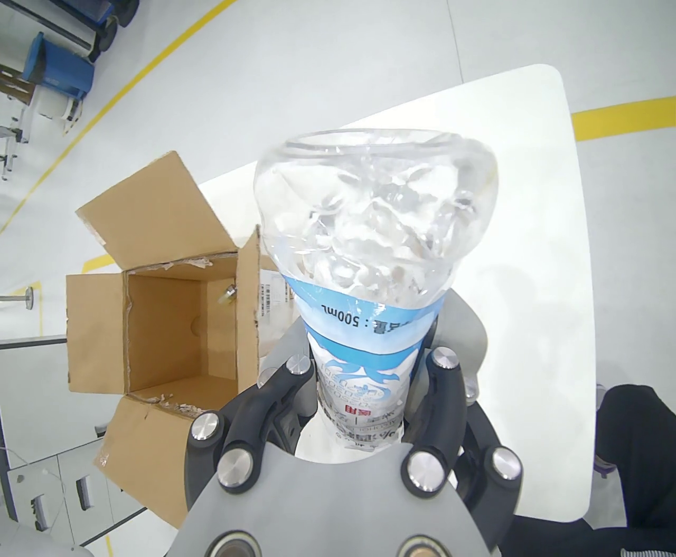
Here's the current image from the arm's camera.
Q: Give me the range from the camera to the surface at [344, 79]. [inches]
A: 45.6 in
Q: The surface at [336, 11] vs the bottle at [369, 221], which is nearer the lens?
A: the bottle at [369, 221]
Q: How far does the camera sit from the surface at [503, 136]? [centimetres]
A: 33.3 cm
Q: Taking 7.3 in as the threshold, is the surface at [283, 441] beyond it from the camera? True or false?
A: false
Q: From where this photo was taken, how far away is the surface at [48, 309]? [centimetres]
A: 259.8 cm
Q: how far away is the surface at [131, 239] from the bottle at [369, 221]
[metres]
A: 0.466 m
